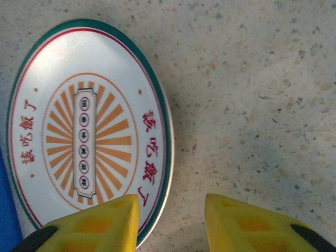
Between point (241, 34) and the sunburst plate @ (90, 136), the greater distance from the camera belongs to the sunburst plate @ (90, 136).
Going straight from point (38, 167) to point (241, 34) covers 21.3 centimeters.
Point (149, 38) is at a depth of 14.2 centimeters.
